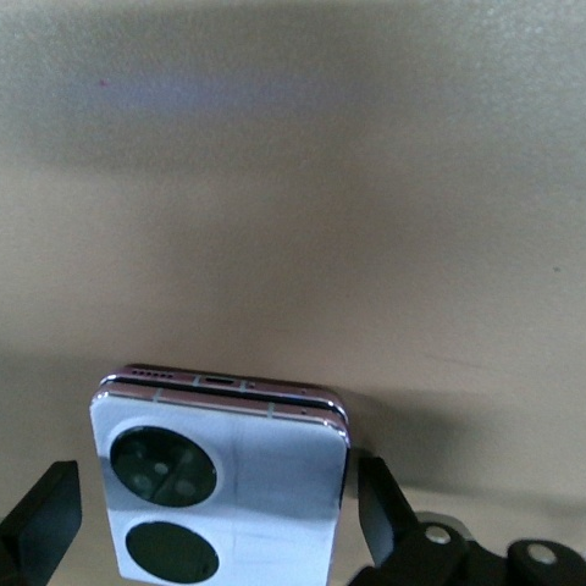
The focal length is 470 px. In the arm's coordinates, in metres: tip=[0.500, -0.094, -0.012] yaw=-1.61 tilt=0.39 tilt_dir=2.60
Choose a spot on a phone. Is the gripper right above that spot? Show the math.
Phone: pixel (225, 490)
Going straight down, the gripper lands at: (219, 466)
Offset right in the image ≈ 0.007 m
Offset up in the image ≈ 0.011 m (as if seen from straight overhead; perspective puts the point's pixel below the landing spot)
Image right, in the arm's axes = (cos(yaw), sin(yaw)) = (cos(-1.61), sin(-1.61)) = (-0.039, -0.999)
Image up, in the arm's axes = (-sin(yaw), cos(yaw)) = (0.999, -0.039)
Move = offset right * image right + offset up * image up = 0.007 * (-0.039, -0.999) + 0.011 * (0.999, -0.039) = (0.011, -0.007) m
New position = tip + move = (0.500, -0.094) + (0.011, -0.007) = (0.511, -0.101) m
Distance to move = sqrt(0.011^2 + (-0.007)^2) = 0.013 m
Lined up (within 0.02 m)? 0.013 < 0.02, so yes
